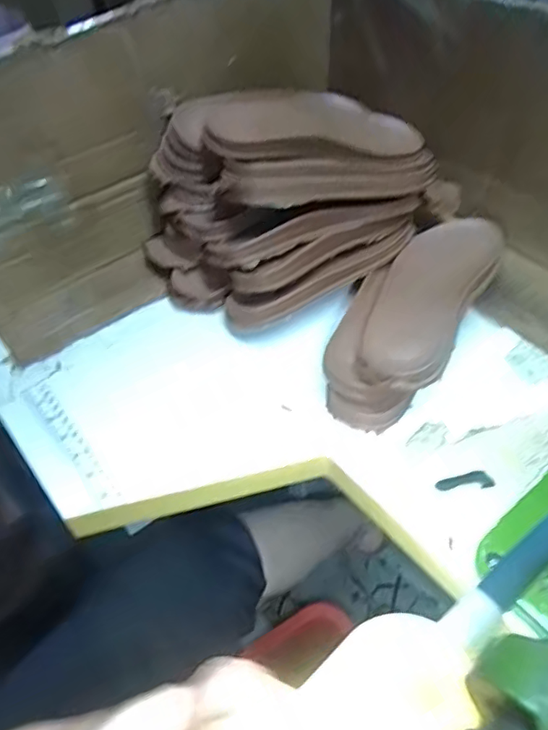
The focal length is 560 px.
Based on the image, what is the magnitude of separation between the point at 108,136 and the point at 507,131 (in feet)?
1.459

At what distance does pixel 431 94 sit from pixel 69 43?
40.6cm

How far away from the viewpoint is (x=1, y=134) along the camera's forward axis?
1.835 feet

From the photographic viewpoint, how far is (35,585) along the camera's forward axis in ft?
3.300

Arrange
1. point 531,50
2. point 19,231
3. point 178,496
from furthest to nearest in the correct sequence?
1. point 19,231
2. point 531,50
3. point 178,496

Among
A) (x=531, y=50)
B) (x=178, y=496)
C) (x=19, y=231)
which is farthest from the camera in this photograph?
(x=19, y=231)

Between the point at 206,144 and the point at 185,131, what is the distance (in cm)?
3.5

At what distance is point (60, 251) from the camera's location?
0.652 meters

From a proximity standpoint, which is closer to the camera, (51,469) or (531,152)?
(51,469)

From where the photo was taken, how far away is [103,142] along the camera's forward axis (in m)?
0.625

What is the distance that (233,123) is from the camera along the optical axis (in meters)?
0.580

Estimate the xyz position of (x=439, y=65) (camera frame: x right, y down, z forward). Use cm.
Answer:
(18.8, -34.0, 63.0)

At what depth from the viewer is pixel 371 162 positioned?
0.599 m

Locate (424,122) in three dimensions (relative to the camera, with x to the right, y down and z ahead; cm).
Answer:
(18.8, -30.5, 69.8)

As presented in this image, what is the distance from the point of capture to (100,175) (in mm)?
639

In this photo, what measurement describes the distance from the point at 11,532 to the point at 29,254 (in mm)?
498

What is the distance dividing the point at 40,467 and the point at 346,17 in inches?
22.90

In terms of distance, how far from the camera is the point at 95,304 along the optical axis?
2.053 ft

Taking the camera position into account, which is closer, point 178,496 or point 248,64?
point 178,496

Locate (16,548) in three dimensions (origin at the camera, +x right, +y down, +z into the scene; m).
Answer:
(-0.443, 0.317, 0.957)

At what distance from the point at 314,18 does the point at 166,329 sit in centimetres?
39.5

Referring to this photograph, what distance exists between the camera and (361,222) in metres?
0.597
